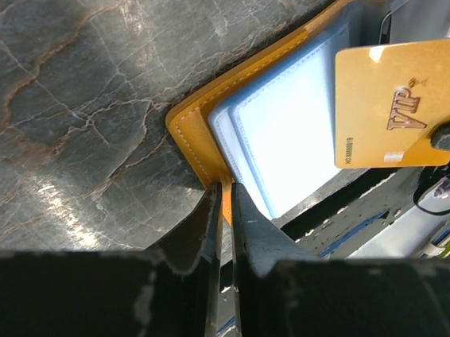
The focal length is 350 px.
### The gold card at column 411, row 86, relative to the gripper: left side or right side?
Right.

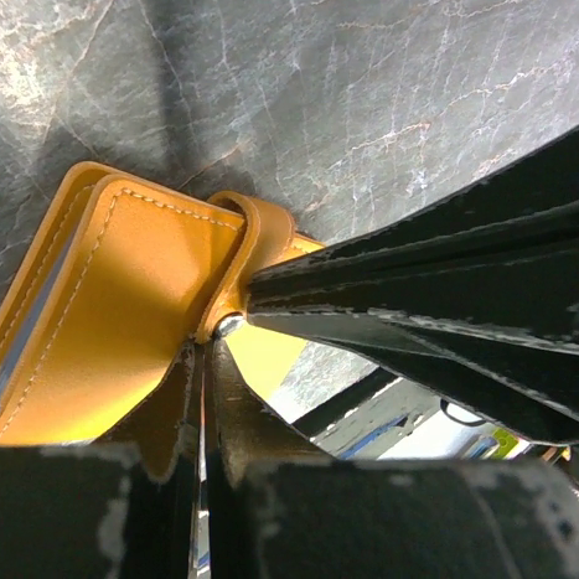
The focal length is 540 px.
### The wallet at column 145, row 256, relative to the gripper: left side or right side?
Left.

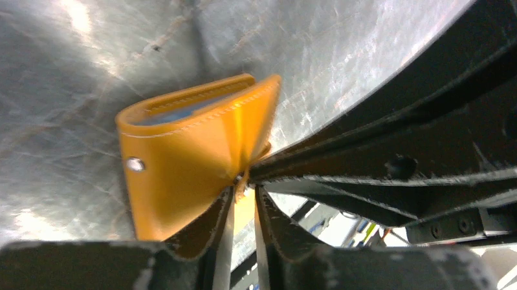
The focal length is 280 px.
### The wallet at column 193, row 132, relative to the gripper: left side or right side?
Left.

